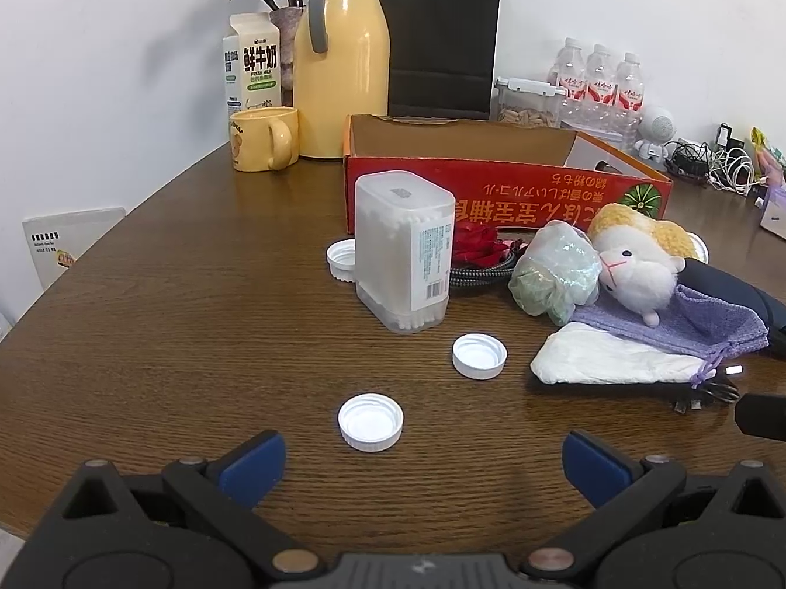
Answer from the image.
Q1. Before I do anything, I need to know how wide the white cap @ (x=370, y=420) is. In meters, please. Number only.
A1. 0.030

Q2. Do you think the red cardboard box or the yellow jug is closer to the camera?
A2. red cardboard box

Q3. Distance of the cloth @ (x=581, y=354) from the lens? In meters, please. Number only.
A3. 0.226

